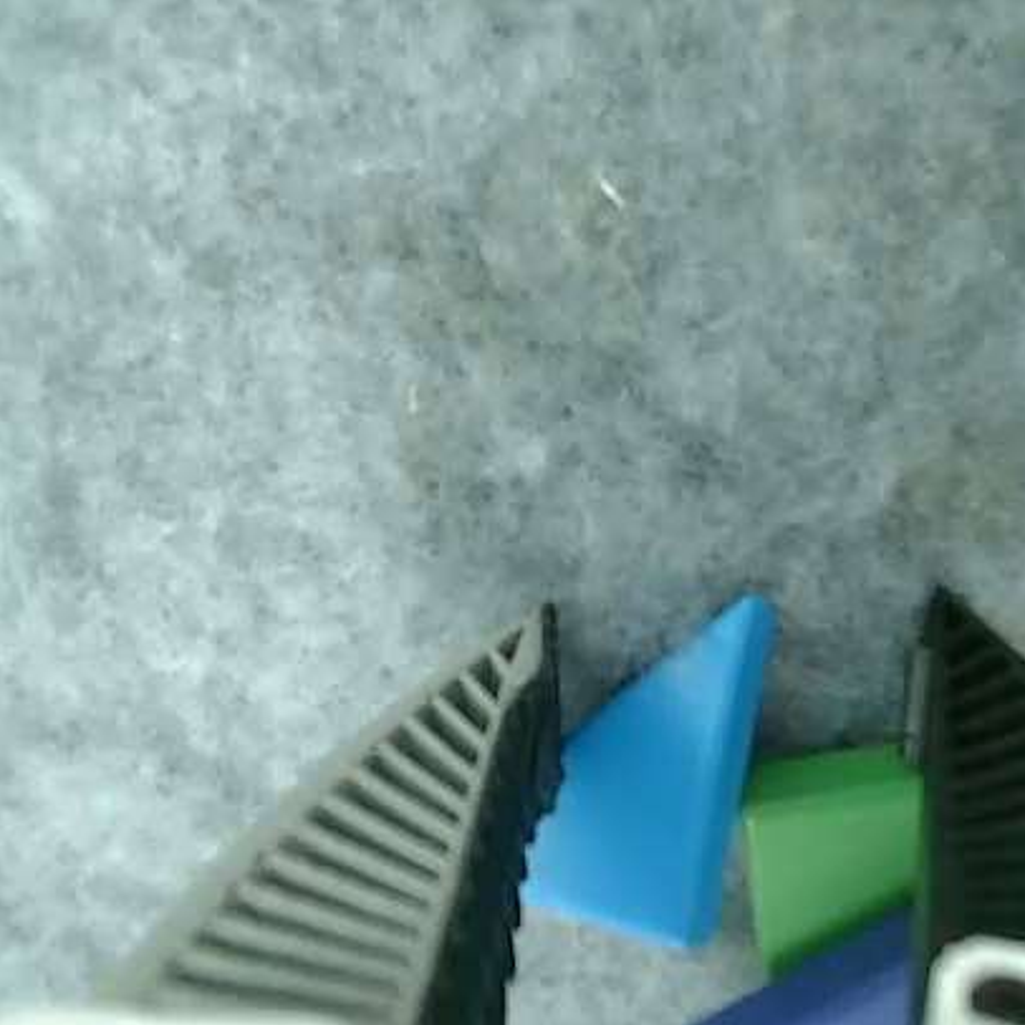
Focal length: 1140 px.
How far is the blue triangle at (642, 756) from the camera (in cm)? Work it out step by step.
True size ~ 1.8 cm
Edge pixels: (569, 742), (743, 776)
Size in pixels = sqrt((743 - 569)**2 + (776 - 742)**2) = 177 px
Depth = focal length * true size / size in pixels = 1140 * 1.8 / 177 = 11.6 cm
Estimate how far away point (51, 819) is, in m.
0.122
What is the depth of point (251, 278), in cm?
10.5
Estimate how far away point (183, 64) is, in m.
0.099
